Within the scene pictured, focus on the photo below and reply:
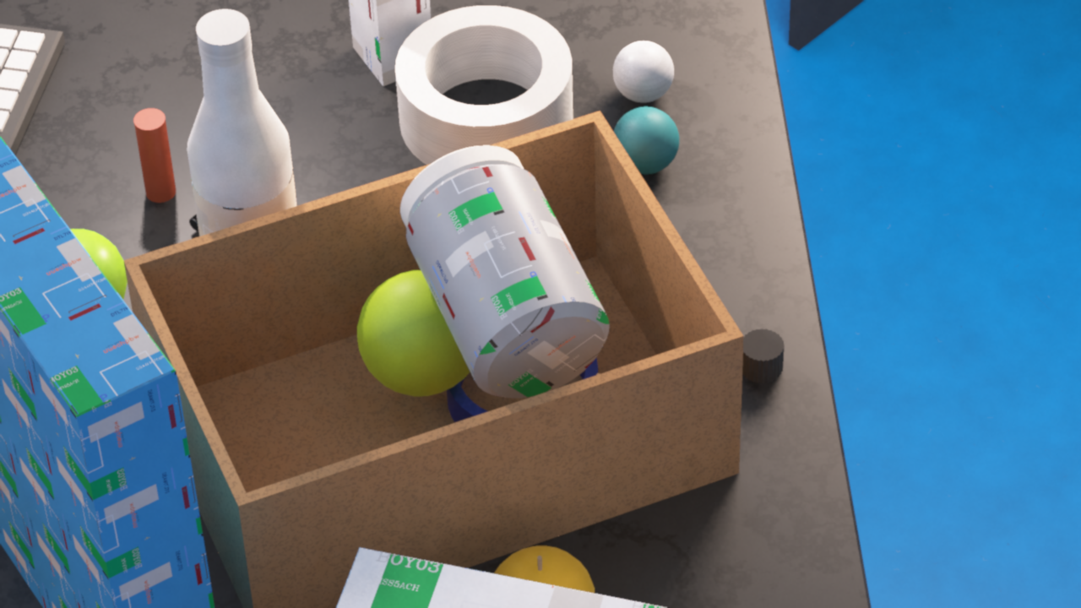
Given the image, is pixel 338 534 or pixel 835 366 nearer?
pixel 338 534

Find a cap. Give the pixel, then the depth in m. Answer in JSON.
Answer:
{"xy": [763, 355], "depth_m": 1.931}

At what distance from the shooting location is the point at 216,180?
6.165 feet

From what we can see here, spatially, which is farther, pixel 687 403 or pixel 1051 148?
pixel 1051 148

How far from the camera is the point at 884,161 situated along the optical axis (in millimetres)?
3187

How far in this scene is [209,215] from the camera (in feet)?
6.26

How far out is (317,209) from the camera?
188.5 centimetres

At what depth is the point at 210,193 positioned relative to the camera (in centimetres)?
189.1

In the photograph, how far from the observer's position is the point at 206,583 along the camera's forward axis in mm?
1695

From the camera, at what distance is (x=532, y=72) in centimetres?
210.5

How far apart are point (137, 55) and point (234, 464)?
37.1 centimetres

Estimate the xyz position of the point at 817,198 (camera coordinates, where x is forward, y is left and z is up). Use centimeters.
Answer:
(315.4, -27.0, 10.3)

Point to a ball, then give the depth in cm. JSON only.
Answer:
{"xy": [643, 72], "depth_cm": 208.3}

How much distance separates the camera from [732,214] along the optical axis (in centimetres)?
204.0

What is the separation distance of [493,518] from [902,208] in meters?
1.38

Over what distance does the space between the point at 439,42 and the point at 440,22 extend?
0.055 ft

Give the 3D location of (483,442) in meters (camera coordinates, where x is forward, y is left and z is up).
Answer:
(1.780, 0.031, -0.076)

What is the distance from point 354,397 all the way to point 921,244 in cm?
126.8
